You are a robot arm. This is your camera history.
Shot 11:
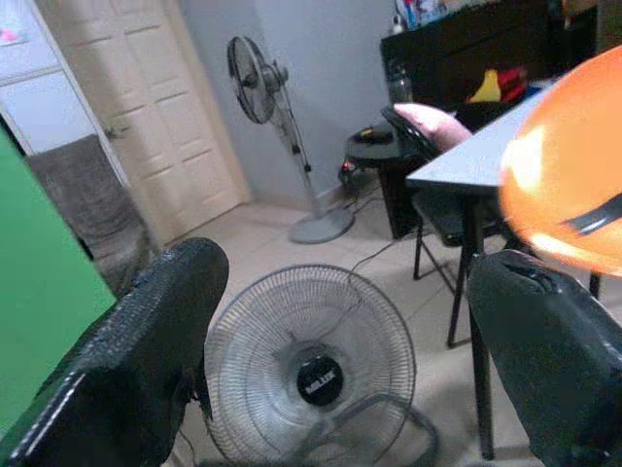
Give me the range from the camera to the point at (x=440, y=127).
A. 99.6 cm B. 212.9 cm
A.
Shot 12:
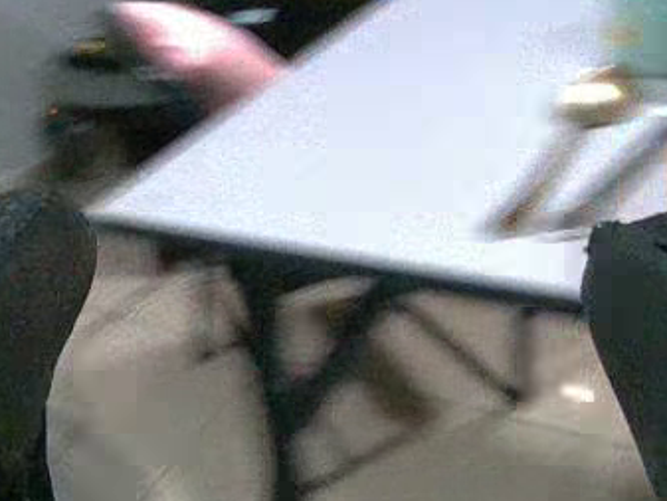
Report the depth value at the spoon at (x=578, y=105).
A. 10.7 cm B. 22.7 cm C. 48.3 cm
C.
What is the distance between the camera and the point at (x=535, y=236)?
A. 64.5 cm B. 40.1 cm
B.
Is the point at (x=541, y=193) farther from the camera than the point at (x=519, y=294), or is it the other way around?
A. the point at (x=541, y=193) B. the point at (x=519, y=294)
A.
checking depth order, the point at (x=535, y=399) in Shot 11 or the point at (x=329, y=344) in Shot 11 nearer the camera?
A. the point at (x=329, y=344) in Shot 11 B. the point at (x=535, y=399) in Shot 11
B.
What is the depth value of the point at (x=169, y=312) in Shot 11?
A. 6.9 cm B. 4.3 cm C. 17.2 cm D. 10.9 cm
A.
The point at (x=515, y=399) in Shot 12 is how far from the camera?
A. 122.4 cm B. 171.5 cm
A.
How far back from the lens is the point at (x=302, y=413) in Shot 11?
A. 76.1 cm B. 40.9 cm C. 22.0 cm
A.
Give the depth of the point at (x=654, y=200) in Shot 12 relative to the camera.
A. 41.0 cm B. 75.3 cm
A.
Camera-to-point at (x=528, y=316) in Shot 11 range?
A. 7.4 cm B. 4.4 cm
A.
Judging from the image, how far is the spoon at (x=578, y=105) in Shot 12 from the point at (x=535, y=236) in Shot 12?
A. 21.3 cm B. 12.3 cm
B.
